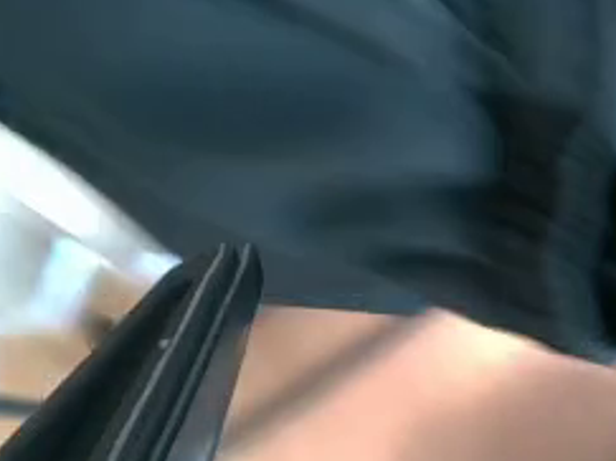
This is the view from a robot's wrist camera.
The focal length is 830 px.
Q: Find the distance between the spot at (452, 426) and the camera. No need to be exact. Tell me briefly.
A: Roughly 1.3m from the viewpoint.
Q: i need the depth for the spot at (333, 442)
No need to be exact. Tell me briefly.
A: Approximately 1.3m.
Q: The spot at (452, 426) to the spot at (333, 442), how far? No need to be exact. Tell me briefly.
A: Around 0.2m, point to point.
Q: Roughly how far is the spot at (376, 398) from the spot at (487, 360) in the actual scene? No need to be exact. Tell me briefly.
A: roughly 0.2m
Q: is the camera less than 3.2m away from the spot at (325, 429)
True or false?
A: true
